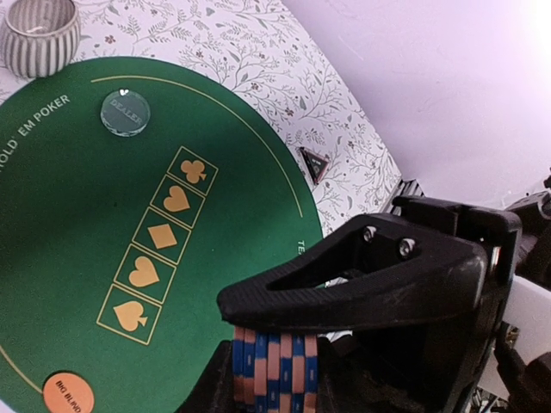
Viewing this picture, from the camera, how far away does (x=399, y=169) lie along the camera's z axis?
74.8 cm

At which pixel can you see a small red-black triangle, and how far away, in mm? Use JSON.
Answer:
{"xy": [314, 162], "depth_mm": 475}

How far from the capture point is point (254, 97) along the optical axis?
1.480ft

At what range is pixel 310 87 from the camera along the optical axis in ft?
1.839

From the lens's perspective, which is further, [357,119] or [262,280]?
[357,119]

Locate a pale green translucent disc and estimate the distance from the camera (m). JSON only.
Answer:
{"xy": [126, 113], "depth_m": 0.300}

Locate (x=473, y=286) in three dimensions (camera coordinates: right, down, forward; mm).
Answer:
(58, 24, 70)

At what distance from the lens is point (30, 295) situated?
19.3 centimetres

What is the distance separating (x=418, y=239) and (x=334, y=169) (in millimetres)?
440

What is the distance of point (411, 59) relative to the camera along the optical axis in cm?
58.9

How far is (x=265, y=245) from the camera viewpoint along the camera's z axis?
372 mm

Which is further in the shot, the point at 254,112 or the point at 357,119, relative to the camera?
the point at 357,119

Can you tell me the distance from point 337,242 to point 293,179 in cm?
33.6

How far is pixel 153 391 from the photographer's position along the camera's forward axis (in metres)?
0.232

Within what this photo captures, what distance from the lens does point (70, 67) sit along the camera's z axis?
0.899ft

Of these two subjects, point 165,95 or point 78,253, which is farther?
point 165,95

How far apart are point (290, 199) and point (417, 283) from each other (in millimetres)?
355

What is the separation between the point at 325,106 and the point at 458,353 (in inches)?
21.70

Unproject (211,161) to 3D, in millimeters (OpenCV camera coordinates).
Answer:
(-78, -52, 362)
